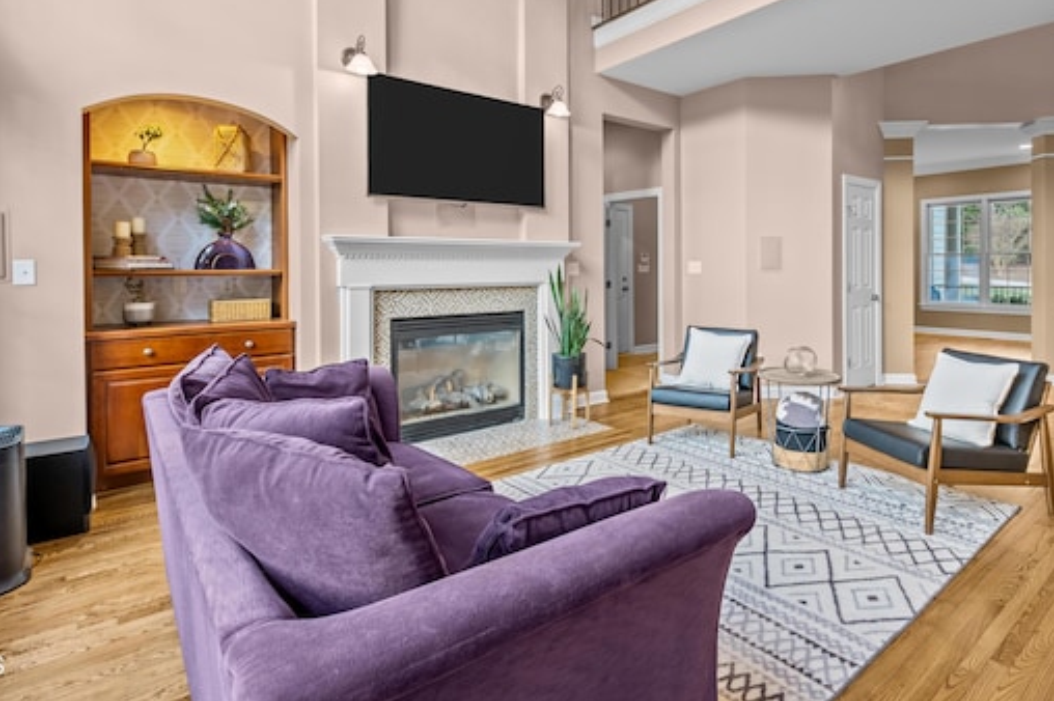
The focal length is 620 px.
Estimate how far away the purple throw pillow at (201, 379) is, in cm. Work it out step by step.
Opposite edges: (220, 345), (173, 413)
Real size ~ 28.4 cm
Size in the image = sqrt((220 - 173)**2 + (413 - 345)**2) = 83 px
Distance from the camera = focal length * real size / size in the image = 620 * 28.4 / 83 = 212.1 cm
